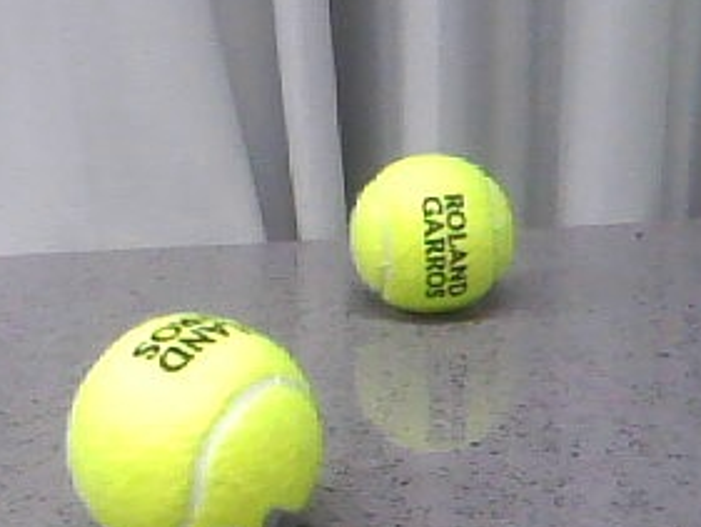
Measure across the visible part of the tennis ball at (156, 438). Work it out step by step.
Actual span ~ 6.6 cm
Edge pixels: (69, 460), (313, 399)
Apparent span = sqrt((313 - 69)**2 + (460 - 399)**2) = 252 px
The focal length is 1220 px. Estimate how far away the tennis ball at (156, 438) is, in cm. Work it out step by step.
Distance from the camera = focal length * actual span / apparent span = 1220 * 6.6 / 252 = 32.0 cm
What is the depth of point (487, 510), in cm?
35.2
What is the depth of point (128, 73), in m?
0.629
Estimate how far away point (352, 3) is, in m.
0.641
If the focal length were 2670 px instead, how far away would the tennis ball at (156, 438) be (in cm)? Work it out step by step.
Distance from the camera = focal length * actual span / apparent span = 2670 * 6.6 / 252 = 69.9 cm
